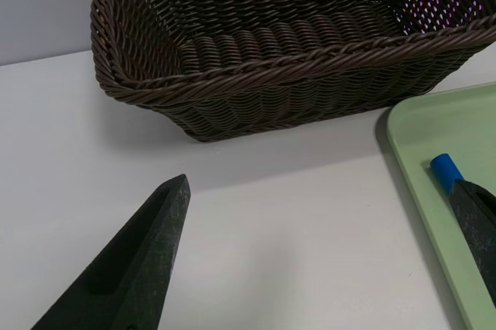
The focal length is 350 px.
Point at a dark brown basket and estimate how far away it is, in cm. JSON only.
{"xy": [246, 67], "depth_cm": 21.9}
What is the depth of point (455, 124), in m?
0.310
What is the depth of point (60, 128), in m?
0.337
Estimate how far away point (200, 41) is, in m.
0.362
